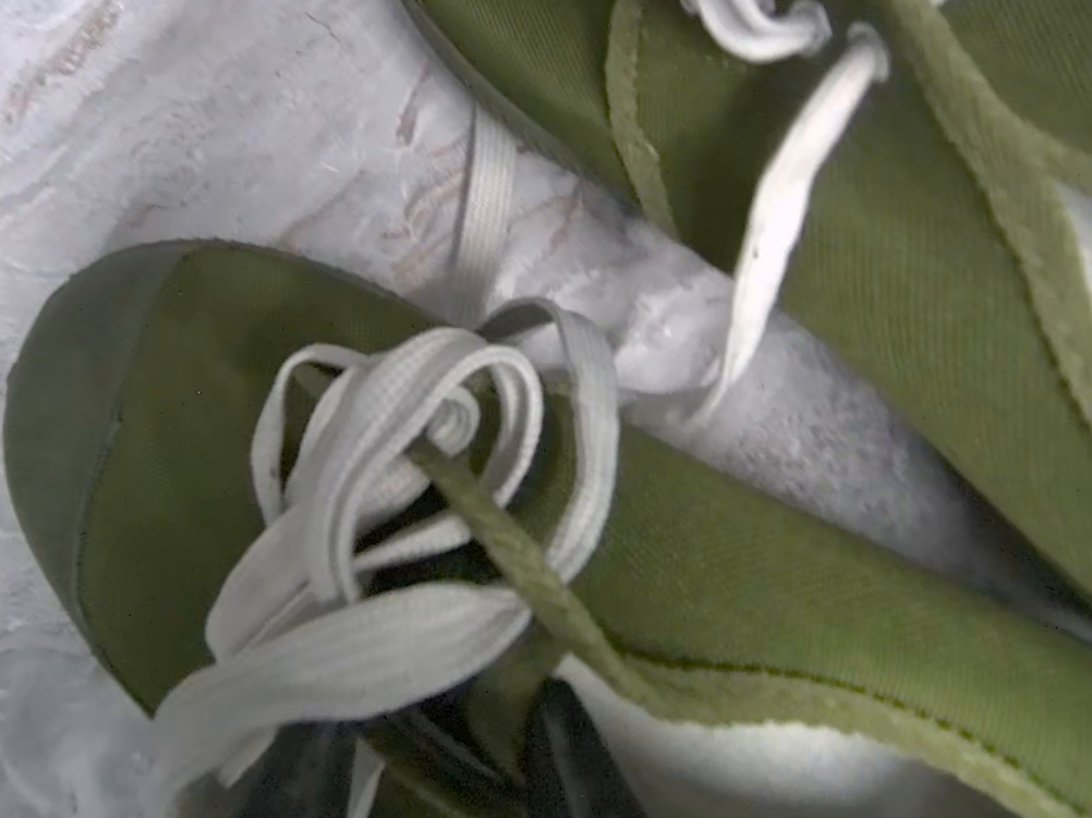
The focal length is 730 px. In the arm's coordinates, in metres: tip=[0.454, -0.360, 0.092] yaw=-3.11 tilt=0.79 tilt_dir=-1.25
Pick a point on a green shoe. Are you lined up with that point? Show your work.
Green shoe: pixel (1091, 111)
Where the gripper would land, going straight down: (441, 726)
Error right in the image: about 0.100 m
Error up in the image: about 0.082 m
Image right, in the arm's axes = (cos(yaw), sin(yaw)) = (cos(-3.11), sin(-3.11)) = (-1.000, -0.032)
Image up, in the arm's axes = (-sin(yaw), cos(yaw)) = (0.032, -1.000)
Move = error right * image right + error up * image up = 0.100 * (-1.000, -0.032) + 0.082 * (0.032, -1.000) = (-0.097, -0.085) m
New position = tip + move = (0.454, -0.360) + (-0.097, -0.085) = (0.357, -0.445) m
Distance to move = sqrt((-0.097)^2 + (-0.085)^2) = 0.129 m
Lined up (within 0.02 m)? 0.129 >= 0.02, so no
